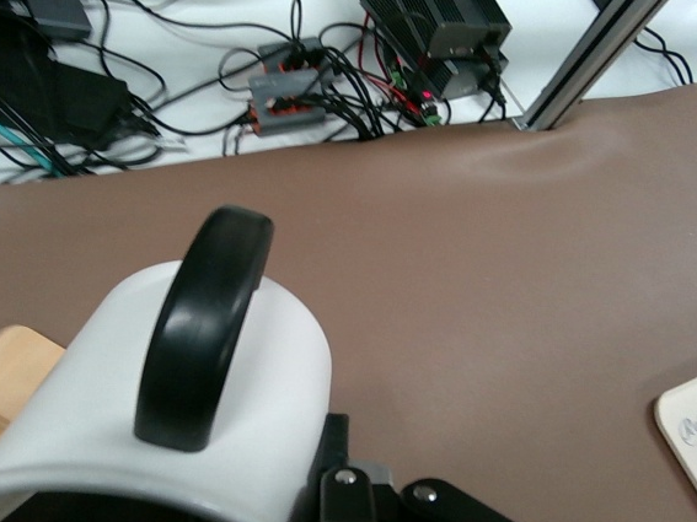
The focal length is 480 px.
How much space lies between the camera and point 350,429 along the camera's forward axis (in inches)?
17.38

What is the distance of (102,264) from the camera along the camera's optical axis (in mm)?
458

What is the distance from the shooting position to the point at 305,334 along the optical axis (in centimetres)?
14.8

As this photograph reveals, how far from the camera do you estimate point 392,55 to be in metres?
0.737

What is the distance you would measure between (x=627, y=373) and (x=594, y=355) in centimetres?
4.6

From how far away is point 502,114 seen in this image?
746mm

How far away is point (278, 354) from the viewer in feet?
0.433

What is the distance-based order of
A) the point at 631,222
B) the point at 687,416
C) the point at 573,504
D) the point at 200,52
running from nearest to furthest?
the point at 573,504 < the point at 687,416 < the point at 200,52 < the point at 631,222

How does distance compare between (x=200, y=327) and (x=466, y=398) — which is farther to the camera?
(x=466, y=398)

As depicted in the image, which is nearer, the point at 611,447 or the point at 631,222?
the point at 611,447

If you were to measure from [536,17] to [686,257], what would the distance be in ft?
1.785

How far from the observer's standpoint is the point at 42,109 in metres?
0.495

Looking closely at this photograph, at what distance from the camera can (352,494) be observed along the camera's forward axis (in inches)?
4.29

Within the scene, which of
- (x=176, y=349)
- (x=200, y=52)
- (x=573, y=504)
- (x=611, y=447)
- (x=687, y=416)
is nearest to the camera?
(x=176, y=349)

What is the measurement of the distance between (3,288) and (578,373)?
0.595 m

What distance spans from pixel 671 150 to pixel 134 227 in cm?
85.4

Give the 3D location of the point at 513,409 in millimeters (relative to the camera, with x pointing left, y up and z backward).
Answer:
(-174, -157, -496)

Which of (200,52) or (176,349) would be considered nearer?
(176,349)

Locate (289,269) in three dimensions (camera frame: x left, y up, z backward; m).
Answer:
(0.063, -0.010, -0.510)

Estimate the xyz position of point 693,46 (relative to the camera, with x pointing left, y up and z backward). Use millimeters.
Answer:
(-768, 478, -1073)

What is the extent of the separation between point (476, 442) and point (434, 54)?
506 mm

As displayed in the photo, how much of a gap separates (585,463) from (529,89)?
0.602 metres

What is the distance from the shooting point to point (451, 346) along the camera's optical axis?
0.514 meters
